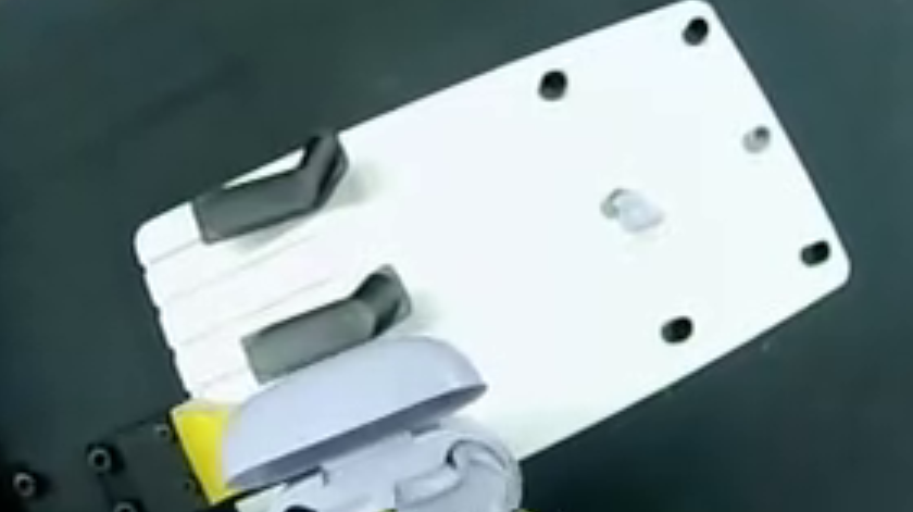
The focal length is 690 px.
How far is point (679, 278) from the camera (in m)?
0.289
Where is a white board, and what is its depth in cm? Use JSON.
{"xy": [608, 229], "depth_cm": 29.3}
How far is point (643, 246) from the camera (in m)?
0.292
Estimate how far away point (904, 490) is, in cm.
28.3
